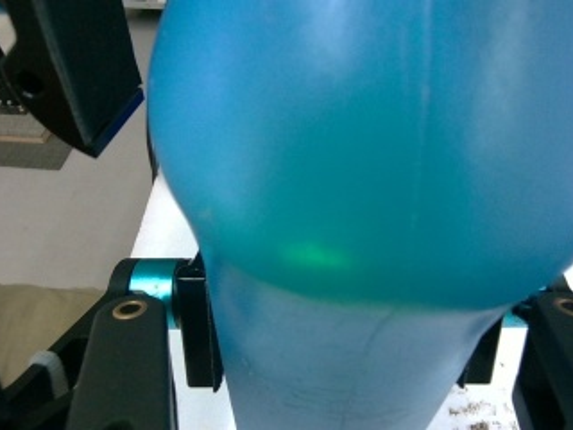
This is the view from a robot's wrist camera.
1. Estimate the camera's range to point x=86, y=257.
42.8 in.
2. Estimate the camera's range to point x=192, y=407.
9.3 in.
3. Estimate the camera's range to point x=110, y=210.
47.0 in.
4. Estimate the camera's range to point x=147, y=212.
13.1 in.
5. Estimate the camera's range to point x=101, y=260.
42.4 in.
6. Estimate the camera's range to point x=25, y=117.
57.3 in.
